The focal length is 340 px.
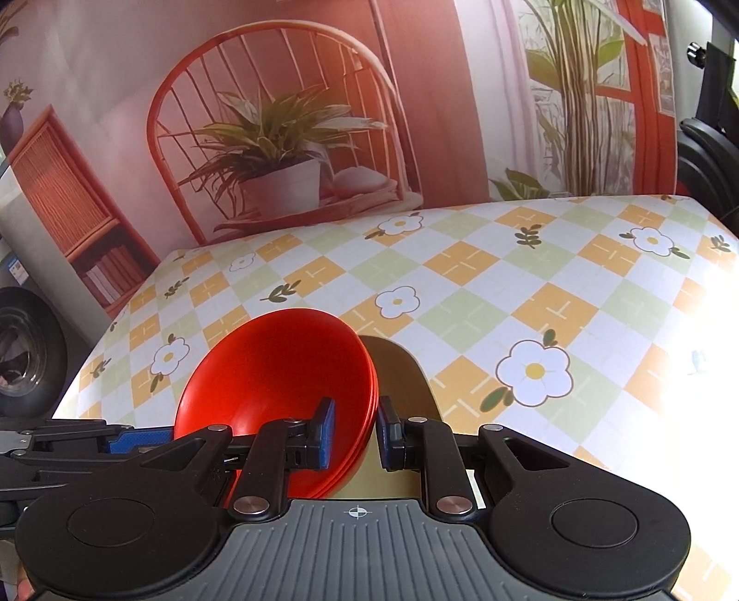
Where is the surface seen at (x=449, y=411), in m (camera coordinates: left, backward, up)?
(-0.065, -0.221, -0.059)

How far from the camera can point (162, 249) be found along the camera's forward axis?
623 millimetres

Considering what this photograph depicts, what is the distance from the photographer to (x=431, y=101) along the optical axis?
416mm

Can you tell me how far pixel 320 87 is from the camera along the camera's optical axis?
1.337 feet

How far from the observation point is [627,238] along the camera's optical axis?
274 mm

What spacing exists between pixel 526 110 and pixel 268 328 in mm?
492

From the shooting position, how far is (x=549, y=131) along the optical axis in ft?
1.346

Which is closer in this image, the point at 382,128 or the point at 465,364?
the point at 465,364

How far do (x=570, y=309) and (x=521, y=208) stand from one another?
0.607 ft

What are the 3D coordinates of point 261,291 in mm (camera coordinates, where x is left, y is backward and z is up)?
(107, -390, 36)

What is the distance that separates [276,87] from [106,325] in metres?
1.214

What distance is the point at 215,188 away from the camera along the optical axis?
21.02 inches

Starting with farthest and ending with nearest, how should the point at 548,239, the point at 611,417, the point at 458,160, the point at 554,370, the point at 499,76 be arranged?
the point at 458,160 > the point at 499,76 > the point at 548,239 > the point at 554,370 > the point at 611,417

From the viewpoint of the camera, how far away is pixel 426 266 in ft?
1.104

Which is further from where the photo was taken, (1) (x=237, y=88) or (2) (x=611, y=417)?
(1) (x=237, y=88)

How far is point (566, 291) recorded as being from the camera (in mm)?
256

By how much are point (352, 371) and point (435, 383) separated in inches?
3.99

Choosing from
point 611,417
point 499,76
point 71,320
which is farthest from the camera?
point 71,320

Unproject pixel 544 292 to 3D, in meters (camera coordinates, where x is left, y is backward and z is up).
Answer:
(-0.165, -0.264, 0.026)

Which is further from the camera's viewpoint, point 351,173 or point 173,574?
point 351,173

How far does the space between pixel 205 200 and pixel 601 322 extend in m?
0.606

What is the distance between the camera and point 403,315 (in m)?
0.298

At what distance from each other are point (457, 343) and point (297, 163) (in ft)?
1.328
